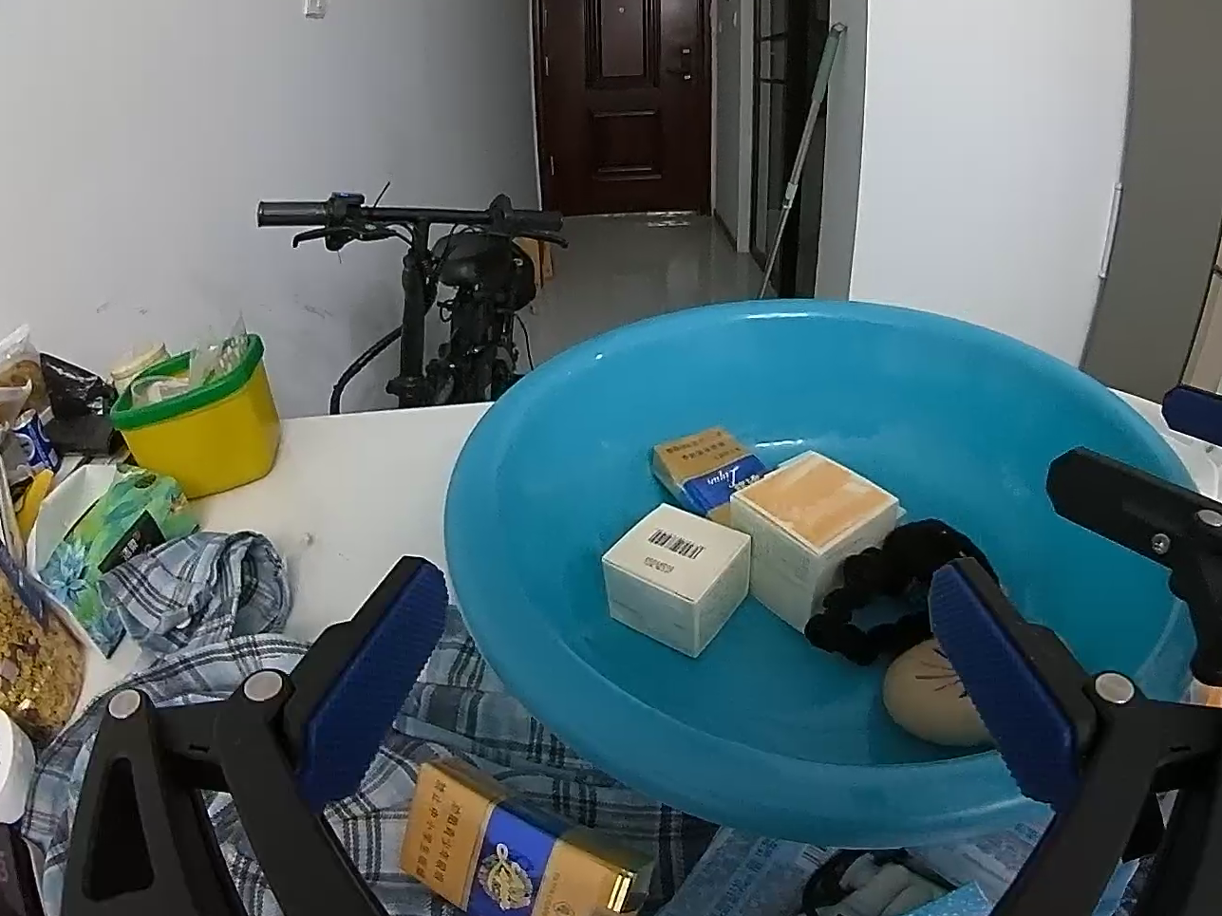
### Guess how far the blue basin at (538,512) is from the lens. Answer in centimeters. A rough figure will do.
Approx. 26 cm.

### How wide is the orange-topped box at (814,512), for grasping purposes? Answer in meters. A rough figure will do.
Approx. 0.08 m.

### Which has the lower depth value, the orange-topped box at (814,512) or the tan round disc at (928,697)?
The tan round disc.

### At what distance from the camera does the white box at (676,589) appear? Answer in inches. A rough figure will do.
Approx. 9 in.

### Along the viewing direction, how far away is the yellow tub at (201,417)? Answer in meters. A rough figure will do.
Approx. 0.31 m.

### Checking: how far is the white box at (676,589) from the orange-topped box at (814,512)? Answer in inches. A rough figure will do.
Approx. 3 in.

